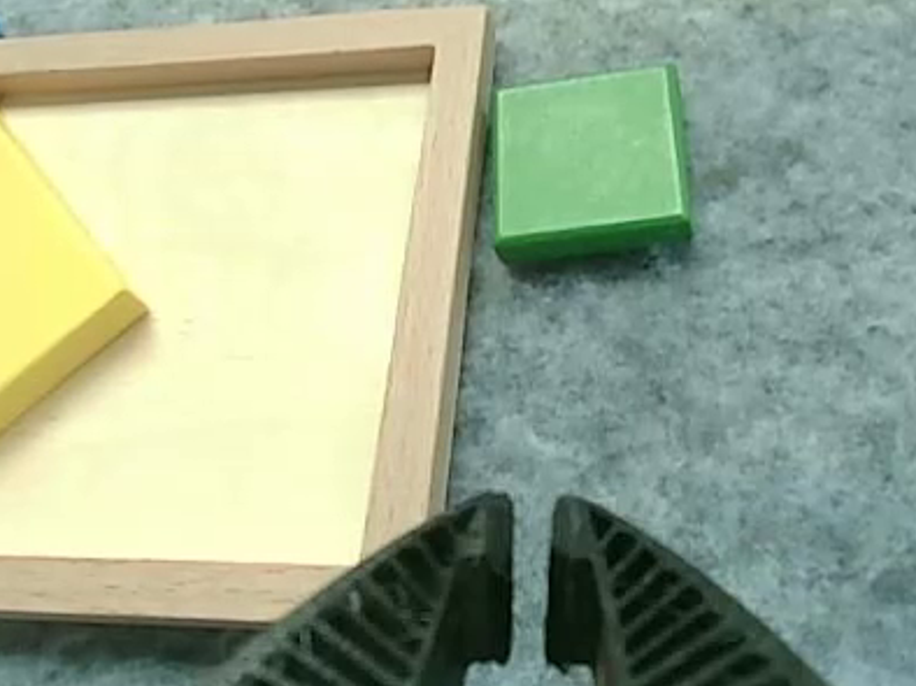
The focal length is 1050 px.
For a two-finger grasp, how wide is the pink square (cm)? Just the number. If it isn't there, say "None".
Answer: None
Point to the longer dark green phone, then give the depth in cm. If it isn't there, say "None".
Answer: None
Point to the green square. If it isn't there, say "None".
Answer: (594, 161)
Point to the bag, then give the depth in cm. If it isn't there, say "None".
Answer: None
